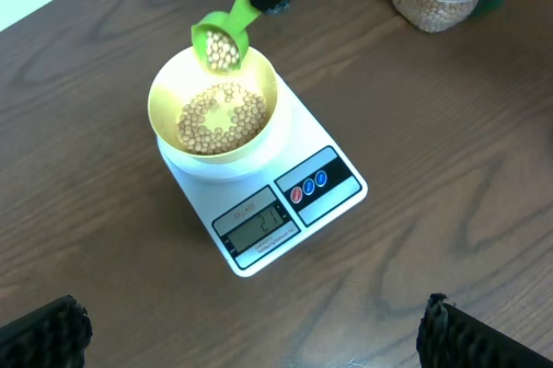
[request] The scoop near (230, 22) — how much sideways and how much up or down to line up?
[reply] Left 1.9 cm and up 7.3 cm
[request] Question for the scene: gripper goes 30 cm ahead in its facing direction — is the display still beyond it? Reply YES or NO.
[reply] NO
[request] What is the depth gap between the gripper fingertips and the scoop near (230, 22), along the approach direction only?
[reply] 21.9 cm
[request] What move do the gripper fingers need, in their own frame, to reach the pale yellow bowl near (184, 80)?
[reply] Left 7.1 cm, up 2.2 cm and forward 29.4 cm
[request] In the left-right direction, how far is the display from the fingers?
[reply] Right 1.1 cm
